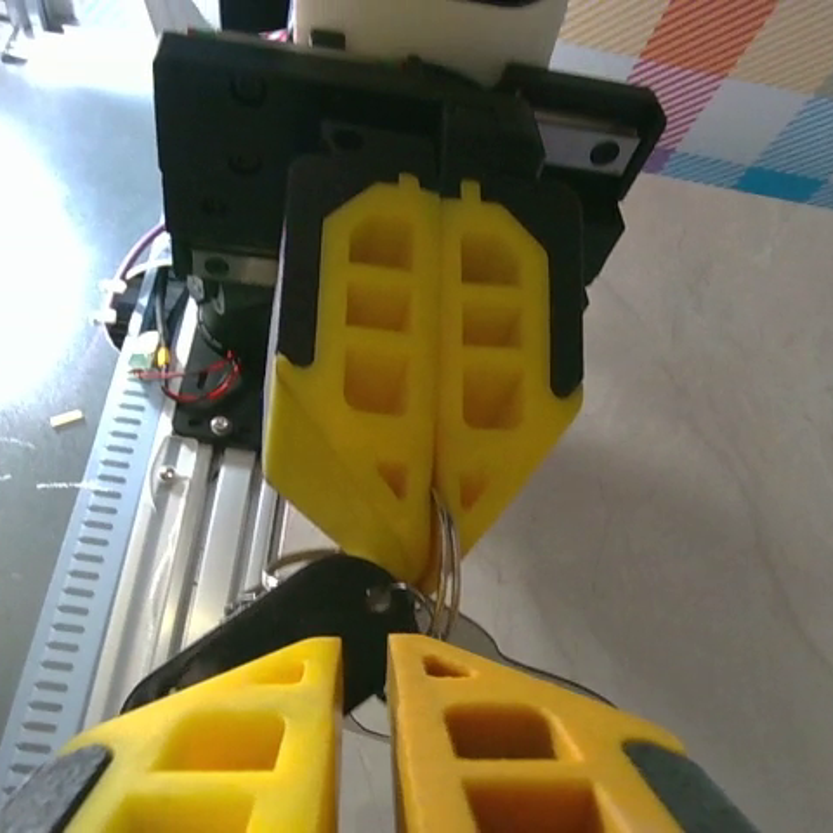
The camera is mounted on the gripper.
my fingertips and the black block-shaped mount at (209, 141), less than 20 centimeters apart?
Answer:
yep
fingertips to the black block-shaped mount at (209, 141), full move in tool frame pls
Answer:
left: 2.9 centimeters, up: 6.3 centimeters, forward: 6.9 centimeters
